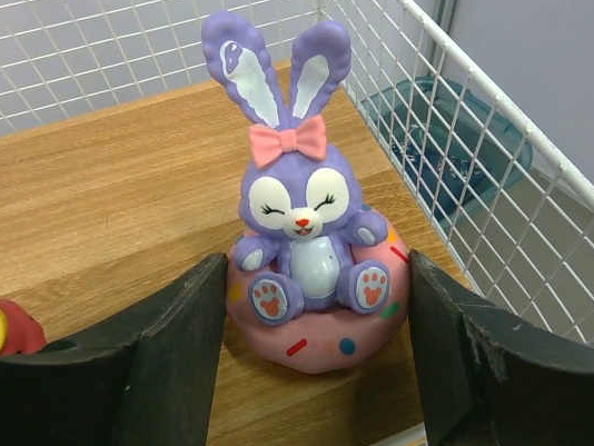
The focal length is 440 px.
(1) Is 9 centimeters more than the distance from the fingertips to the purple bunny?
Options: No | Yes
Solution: Yes
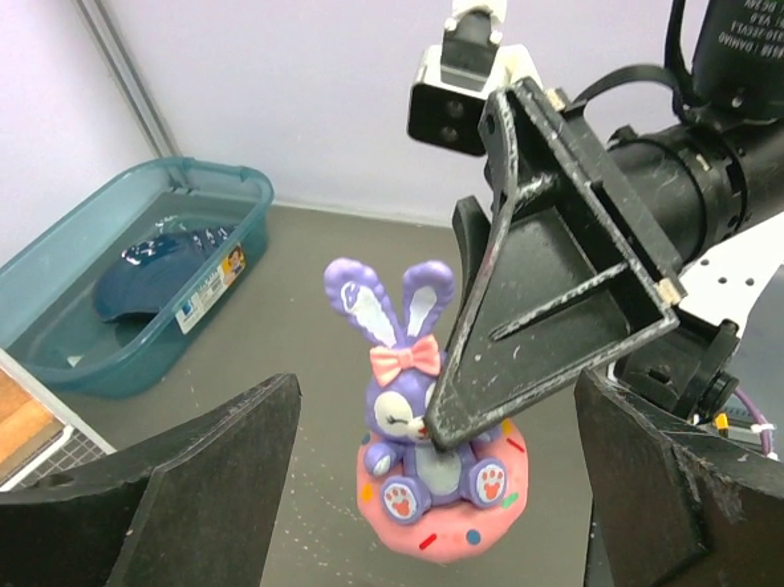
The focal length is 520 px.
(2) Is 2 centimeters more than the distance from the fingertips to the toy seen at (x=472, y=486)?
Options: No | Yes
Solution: No
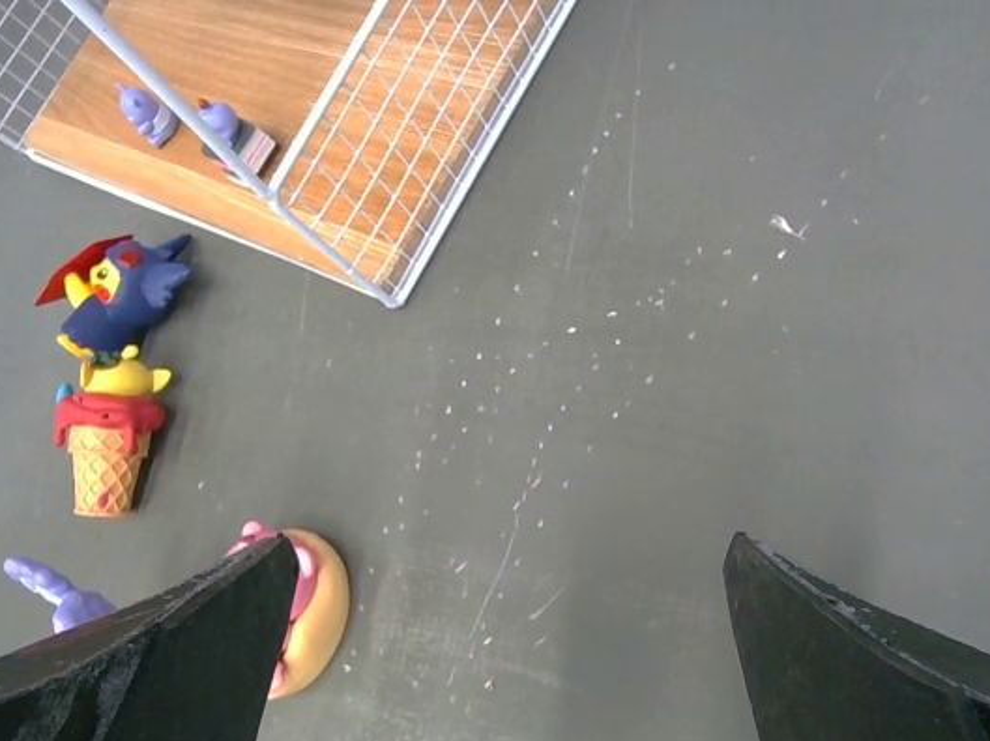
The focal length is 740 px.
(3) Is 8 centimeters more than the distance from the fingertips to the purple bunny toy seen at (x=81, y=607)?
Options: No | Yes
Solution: No
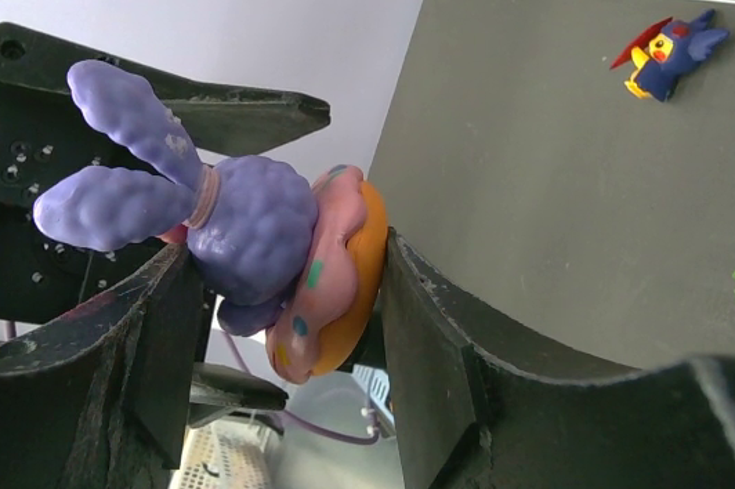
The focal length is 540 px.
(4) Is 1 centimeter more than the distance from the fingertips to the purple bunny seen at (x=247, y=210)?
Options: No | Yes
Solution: No
